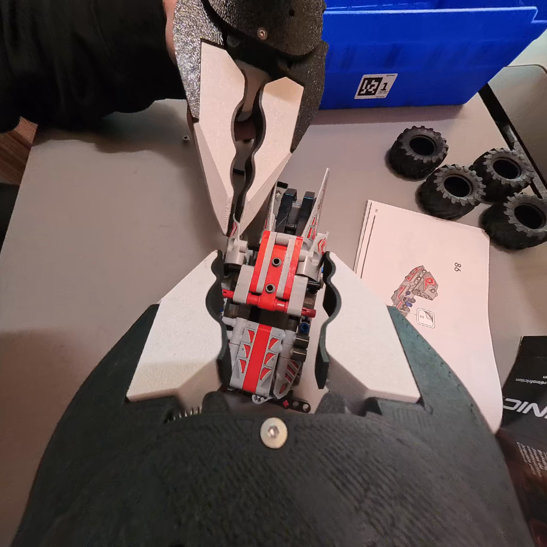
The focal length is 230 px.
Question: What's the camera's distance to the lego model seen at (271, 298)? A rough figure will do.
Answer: Around 13 centimeters

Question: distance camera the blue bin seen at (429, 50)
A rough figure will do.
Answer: Around 23 centimeters

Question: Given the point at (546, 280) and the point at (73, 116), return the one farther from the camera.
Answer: The point at (73, 116)

